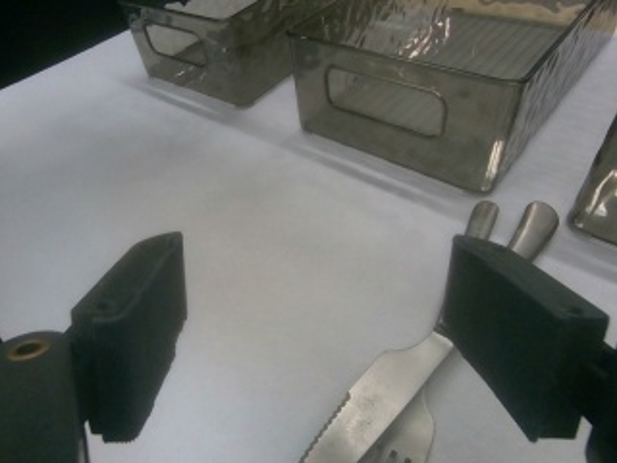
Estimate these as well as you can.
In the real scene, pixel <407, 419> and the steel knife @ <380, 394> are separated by 2 cm, point to point.
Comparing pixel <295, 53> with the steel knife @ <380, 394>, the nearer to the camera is the steel knife @ <380, 394>.
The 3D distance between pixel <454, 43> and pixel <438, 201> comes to 22 cm.
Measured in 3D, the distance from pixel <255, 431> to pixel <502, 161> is 20 cm.
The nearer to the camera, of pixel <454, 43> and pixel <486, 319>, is pixel <486, 319>.
